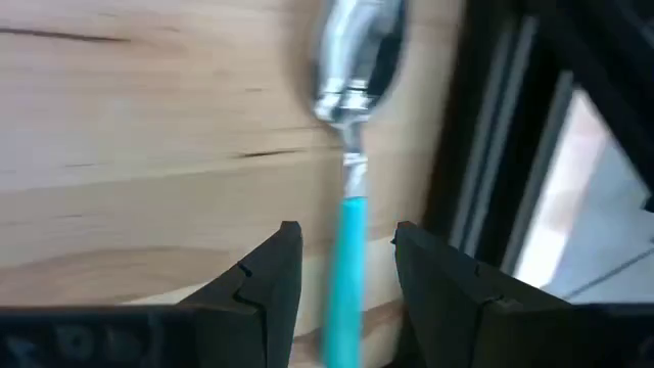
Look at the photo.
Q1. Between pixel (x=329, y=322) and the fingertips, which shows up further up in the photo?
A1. the fingertips

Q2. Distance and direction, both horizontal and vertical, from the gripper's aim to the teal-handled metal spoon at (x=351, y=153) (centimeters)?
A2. left 0.1 / up 2.1

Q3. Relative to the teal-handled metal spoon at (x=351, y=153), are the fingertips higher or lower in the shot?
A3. lower

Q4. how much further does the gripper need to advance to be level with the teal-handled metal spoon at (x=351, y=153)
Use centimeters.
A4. 3.0

